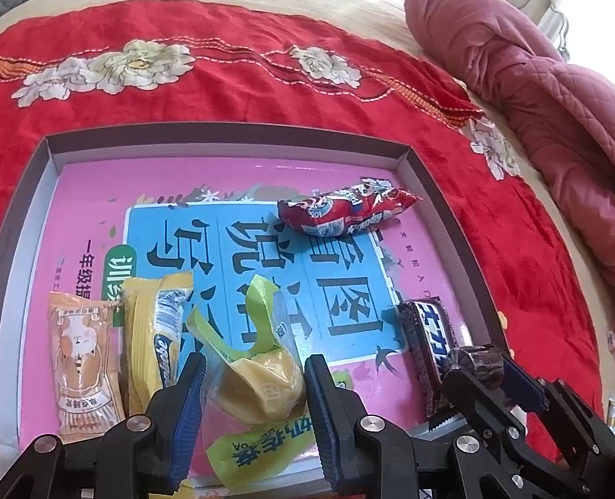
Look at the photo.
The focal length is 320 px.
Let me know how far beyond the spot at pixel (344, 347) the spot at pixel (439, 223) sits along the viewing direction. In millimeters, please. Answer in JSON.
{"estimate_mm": 70}
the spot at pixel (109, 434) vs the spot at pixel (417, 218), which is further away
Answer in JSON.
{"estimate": "spot at pixel (417, 218)"}
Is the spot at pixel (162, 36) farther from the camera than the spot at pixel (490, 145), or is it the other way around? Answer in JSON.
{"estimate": "spot at pixel (490, 145)"}
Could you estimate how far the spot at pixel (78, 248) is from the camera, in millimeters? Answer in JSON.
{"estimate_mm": 157}
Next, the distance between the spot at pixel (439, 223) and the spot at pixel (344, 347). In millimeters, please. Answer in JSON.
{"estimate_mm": 135}
